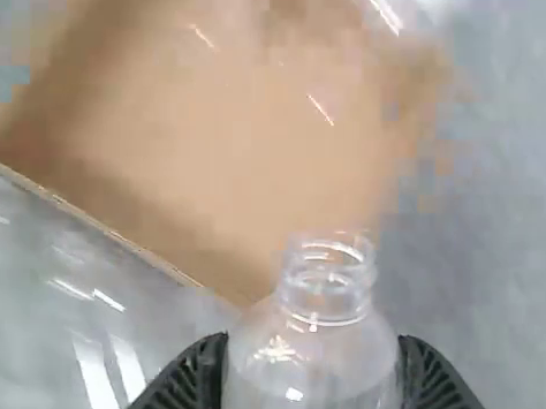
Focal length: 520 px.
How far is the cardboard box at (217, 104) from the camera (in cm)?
25.1
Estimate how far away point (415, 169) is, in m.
0.288
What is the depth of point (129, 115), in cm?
25.0
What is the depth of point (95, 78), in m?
0.247
